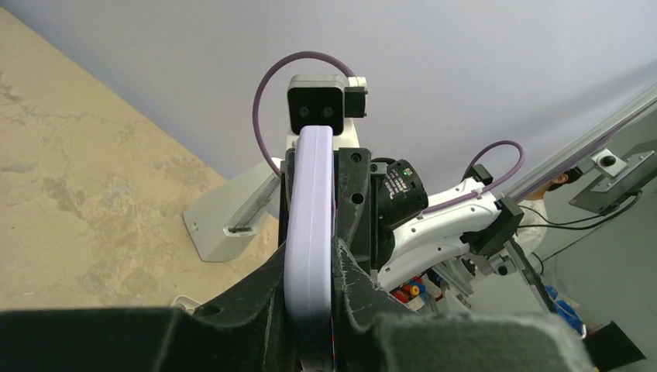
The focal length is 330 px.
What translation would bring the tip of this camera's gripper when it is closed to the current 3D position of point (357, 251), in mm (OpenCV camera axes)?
(24, 18, 75)

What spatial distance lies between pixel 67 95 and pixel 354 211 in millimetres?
618

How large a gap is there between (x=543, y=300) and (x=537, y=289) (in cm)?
2.8

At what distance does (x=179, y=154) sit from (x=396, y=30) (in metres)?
0.504

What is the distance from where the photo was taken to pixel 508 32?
2.094 feet

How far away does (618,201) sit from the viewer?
0.589m

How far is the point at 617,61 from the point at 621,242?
261.2 centimetres

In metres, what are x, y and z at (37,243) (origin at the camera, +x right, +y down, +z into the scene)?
(-0.347, 0.064, 0.385)

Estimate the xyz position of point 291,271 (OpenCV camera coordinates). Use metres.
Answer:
(-0.012, 0.023, 0.092)

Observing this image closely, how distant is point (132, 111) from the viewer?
666mm

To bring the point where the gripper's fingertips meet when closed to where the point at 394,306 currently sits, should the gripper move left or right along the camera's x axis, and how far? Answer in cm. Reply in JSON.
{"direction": "right", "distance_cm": 2.2}

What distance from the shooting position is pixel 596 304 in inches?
94.90

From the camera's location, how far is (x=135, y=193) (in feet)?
1.774

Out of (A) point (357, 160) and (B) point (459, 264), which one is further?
(B) point (459, 264)

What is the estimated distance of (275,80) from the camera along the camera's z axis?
689 millimetres

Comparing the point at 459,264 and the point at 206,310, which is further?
the point at 459,264

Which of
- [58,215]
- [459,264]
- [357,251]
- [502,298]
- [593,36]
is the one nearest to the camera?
[357,251]

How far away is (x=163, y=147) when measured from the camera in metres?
0.666

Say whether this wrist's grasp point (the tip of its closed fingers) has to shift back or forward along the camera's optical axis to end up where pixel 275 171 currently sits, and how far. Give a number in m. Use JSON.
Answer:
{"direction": "forward", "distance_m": 0.354}

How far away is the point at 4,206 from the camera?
0.386 m

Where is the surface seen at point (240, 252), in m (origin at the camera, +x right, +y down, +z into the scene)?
(-0.170, 0.115, 0.607)

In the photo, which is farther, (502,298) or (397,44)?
(502,298)

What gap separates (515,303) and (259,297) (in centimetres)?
298.3

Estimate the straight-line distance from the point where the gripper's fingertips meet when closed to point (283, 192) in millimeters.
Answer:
101

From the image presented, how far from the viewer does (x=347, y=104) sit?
258mm

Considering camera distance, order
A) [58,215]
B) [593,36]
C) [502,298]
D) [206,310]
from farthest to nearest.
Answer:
1. [502,298]
2. [593,36]
3. [58,215]
4. [206,310]

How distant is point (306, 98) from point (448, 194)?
0.271 m
